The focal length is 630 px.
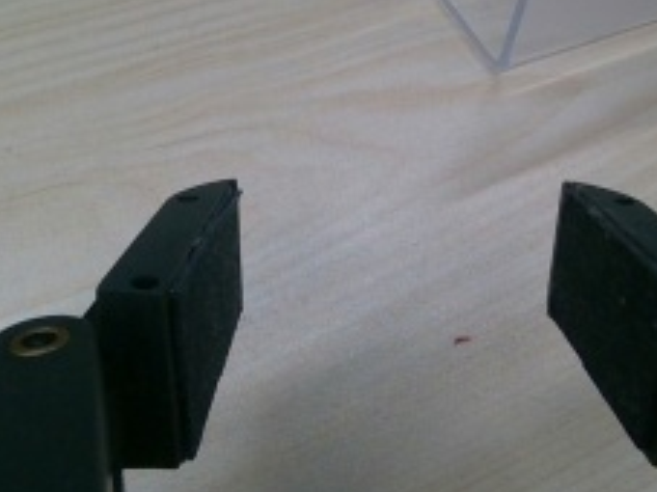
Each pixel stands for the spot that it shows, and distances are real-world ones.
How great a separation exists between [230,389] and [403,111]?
3.28 inches

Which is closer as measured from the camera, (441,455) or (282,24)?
(441,455)

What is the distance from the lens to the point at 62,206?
14.8 cm

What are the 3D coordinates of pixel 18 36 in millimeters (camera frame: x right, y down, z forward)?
(-85, -58, 175)

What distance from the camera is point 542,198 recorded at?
5.95 inches

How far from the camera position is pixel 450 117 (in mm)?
163

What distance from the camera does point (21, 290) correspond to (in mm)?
138

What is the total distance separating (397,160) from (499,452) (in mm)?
72

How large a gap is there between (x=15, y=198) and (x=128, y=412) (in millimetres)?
92

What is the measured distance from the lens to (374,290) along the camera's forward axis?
139 millimetres

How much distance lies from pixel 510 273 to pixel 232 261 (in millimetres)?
70

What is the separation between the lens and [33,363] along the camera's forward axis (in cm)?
6.7

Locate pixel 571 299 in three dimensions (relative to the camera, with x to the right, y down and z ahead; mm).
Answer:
(39, 9, 99)

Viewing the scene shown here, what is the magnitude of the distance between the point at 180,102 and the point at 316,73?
37 mm

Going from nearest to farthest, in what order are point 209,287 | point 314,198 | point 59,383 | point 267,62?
point 59,383 < point 209,287 < point 314,198 < point 267,62

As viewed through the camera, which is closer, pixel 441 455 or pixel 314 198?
pixel 441 455

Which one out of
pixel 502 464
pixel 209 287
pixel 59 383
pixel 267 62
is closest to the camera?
pixel 59 383

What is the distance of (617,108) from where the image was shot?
16.5 cm

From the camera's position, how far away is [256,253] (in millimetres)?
143

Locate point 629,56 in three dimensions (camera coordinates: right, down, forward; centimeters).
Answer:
(8.7, -5.4, 17.5)

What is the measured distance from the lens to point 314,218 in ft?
0.485

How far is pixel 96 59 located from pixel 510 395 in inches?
5.33

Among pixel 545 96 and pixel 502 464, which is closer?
pixel 502 464
